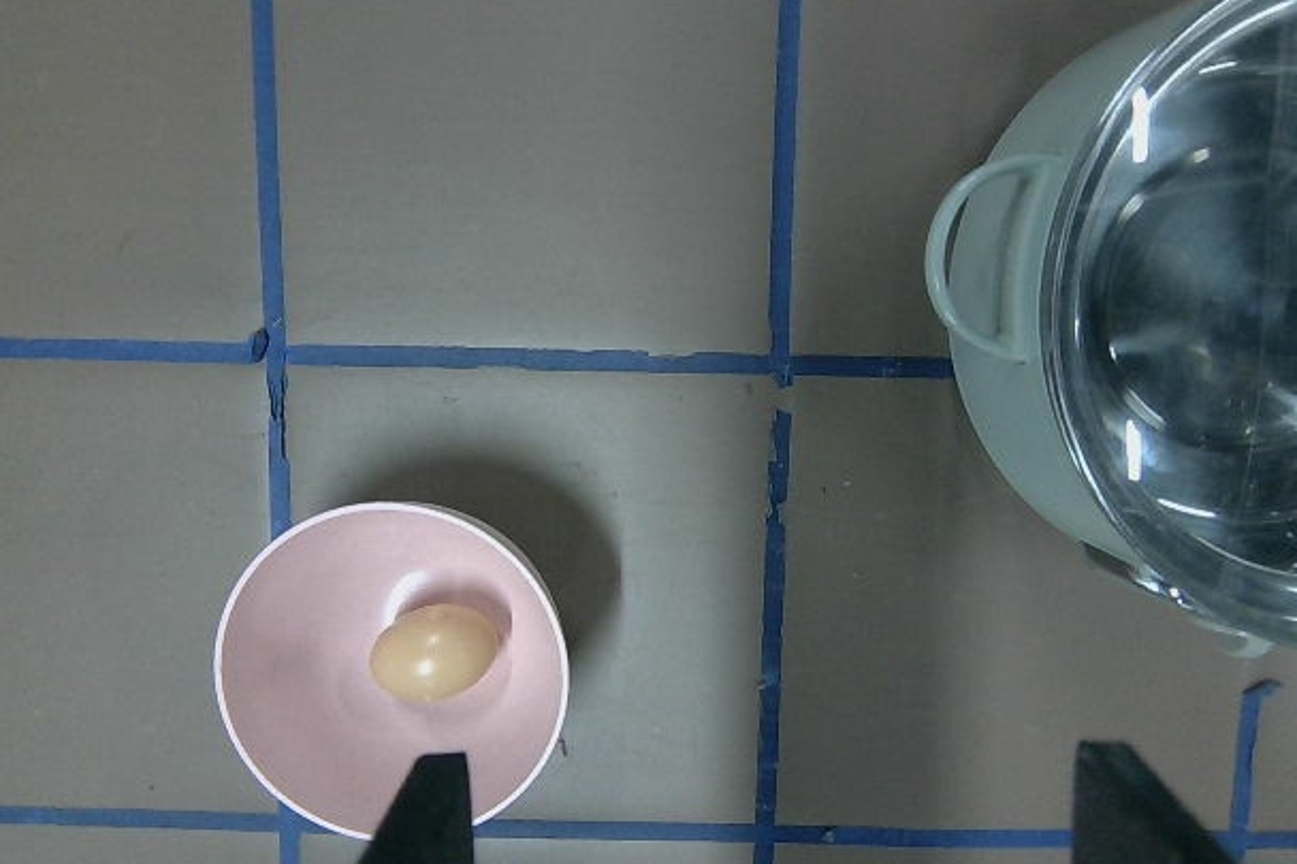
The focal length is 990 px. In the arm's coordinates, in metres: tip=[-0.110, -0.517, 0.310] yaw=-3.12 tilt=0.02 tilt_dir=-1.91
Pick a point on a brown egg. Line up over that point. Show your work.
Brown egg: pixel (438, 656)
Spot straight below the gripper: (714, 480)
Error right in the image ≈ -0.127 m
Error up in the image ≈ -0.072 m
Image right, in the arm's axes = (cos(yaw), sin(yaw)) = (cos(-3.12), sin(-3.12)) = (-1.000, -0.022)
Image up, in the arm's axes = (-sin(yaw), cos(yaw)) = (0.022, -1.000)
Move = error right · image right + error up · image up = -0.127 · (-1.000, -0.022) + (-0.072) · (0.022, -1.000) = (0.125, 0.075) m
Goal = tip + move = (-0.110, -0.517) + (0.125, 0.075) = (0.015, -0.442) m
Length of the move = √(0.125² + 0.075²) = 0.146 m
Lined up before the move (within 0.02 m)? 0.146 ≥ 0.02, so no
